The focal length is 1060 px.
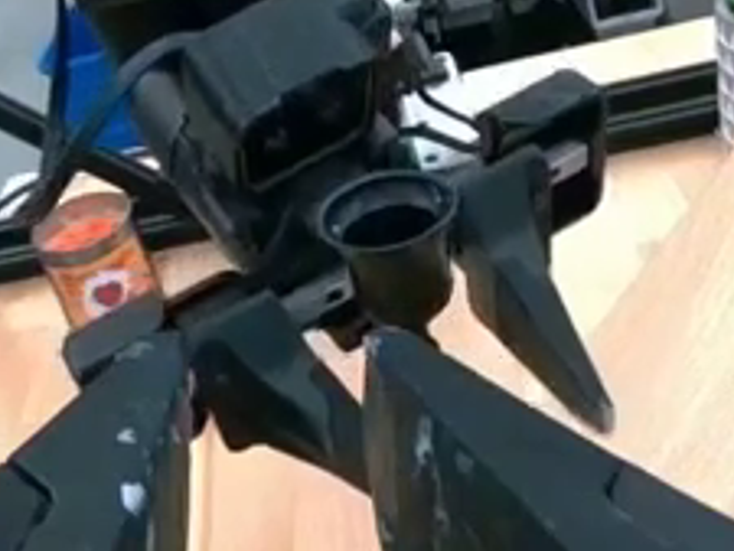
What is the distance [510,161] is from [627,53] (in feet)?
2.220

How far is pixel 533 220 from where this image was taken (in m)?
0.322

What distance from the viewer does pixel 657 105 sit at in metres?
0.870

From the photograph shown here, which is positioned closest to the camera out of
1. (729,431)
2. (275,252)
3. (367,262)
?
(367,262)

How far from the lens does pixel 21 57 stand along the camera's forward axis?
362.0 centimetres

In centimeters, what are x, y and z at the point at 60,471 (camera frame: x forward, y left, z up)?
(7.2, 2.1, -1.4)

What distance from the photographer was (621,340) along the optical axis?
452 mm

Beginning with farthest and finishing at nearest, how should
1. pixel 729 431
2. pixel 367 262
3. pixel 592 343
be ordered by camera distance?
pixel 592 343
pixel 729 431
pixel 367 262

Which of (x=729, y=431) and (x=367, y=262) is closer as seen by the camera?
(x=367, y=262)

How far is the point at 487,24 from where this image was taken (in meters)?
2.518

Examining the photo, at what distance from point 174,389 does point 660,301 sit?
399 millimetres

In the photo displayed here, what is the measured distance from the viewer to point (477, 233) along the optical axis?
314 mm

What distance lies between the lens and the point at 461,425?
0.083m

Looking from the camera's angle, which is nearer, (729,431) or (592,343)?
(729,431)

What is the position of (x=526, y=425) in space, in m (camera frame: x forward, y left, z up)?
(0.084, -0.012, -0.011)

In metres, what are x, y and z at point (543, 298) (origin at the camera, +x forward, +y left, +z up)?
(0.304, -0.046, -0.006)

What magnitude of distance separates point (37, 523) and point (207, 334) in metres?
0.232

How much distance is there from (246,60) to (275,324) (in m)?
0.075

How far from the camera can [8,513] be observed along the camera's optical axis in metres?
0.066

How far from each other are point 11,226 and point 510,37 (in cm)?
182.0

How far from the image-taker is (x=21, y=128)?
784 mm

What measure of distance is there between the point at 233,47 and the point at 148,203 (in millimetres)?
564
